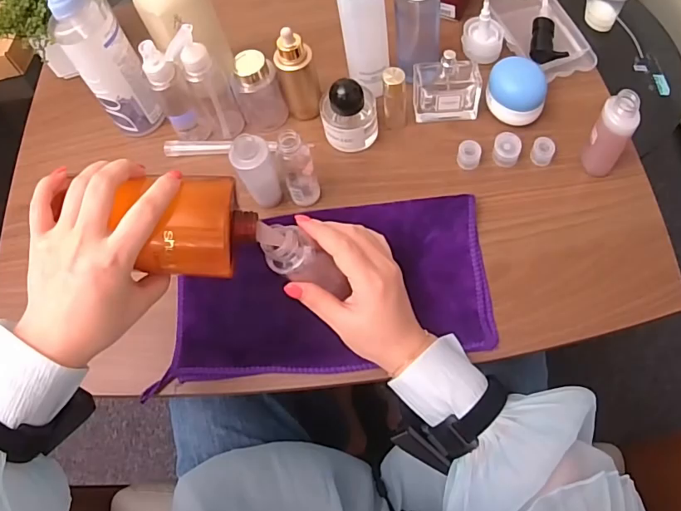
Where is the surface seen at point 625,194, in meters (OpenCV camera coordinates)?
(0.297, -0.052, 0.466)

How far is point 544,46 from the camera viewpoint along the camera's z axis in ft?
1.650

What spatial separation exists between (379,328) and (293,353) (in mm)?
97

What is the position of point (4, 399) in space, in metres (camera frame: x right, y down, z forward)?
(-0.201, 0.097, 0.257)

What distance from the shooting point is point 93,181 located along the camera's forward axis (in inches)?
11.06

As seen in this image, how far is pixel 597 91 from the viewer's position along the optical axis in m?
0.514

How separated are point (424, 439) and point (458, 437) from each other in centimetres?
4.4

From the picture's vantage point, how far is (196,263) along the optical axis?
0.315 m

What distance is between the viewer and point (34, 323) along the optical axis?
275 mm

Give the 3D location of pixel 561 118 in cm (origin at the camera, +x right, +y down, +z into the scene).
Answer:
(24.3, -13.7, 50.1)

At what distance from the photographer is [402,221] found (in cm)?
47.5

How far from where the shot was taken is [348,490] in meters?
0.523

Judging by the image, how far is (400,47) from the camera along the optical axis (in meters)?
0.506

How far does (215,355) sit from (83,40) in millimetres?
326

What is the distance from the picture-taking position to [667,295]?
42.1 cm
